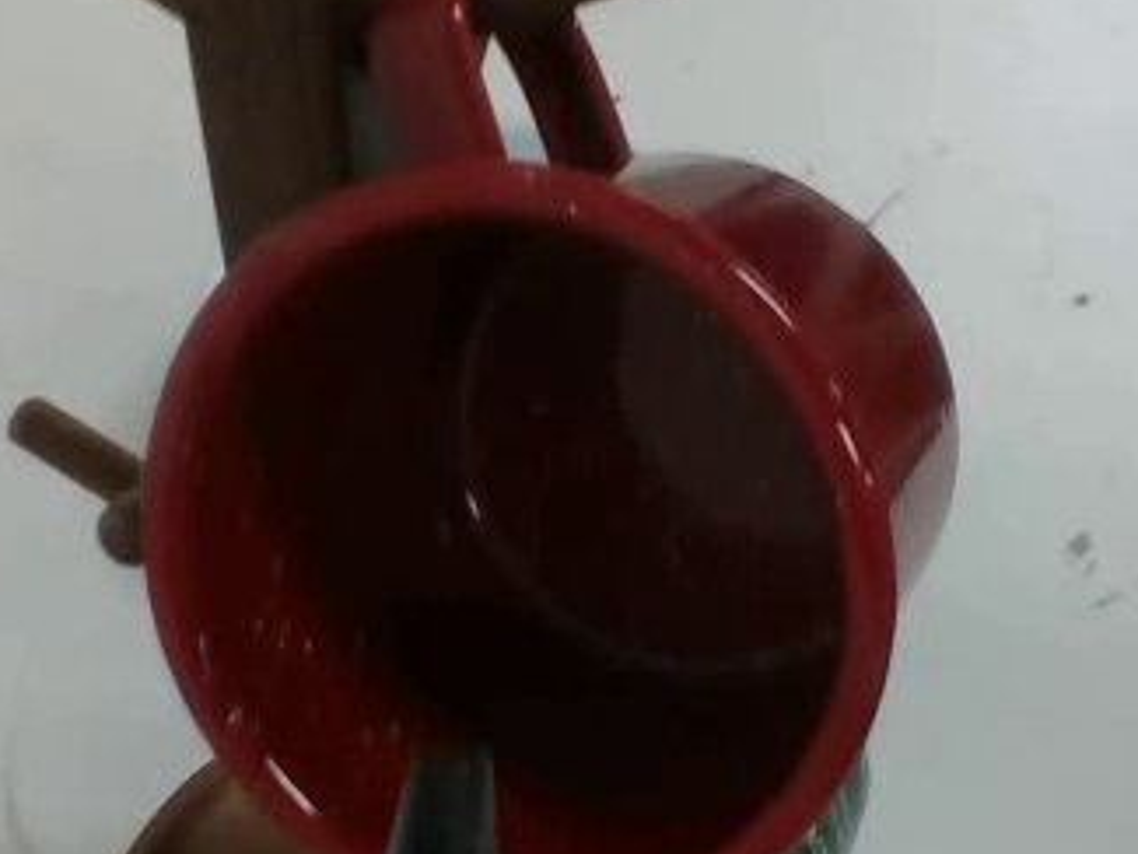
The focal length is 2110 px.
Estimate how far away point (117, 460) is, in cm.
36.0
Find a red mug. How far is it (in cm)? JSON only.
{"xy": [554, 463], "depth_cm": 34.4}
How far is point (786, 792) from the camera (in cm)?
25.4
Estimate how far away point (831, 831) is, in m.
0.38
